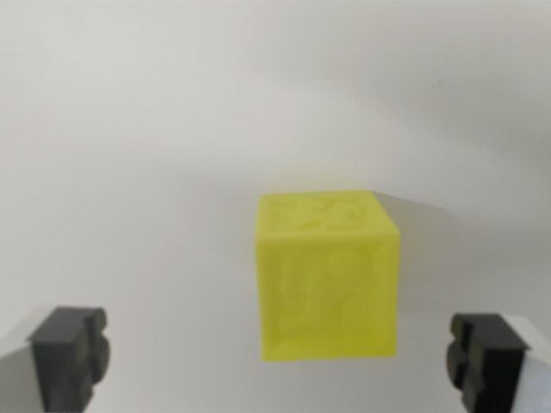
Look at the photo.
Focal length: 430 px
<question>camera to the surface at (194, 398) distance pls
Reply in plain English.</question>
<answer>24.2cm or so.</answer>
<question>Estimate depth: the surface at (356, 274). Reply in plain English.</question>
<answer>17.0cm.</answer>
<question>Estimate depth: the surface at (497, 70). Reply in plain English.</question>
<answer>Around 19.1cm.</answer>
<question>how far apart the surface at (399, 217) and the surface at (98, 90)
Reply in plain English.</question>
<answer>I'd say 15.1cm.</answer>
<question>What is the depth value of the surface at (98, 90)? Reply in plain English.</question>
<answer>Around 19.7cm.</answer>
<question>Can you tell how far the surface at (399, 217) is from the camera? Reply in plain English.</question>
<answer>21.1cm from the camera.</answer>
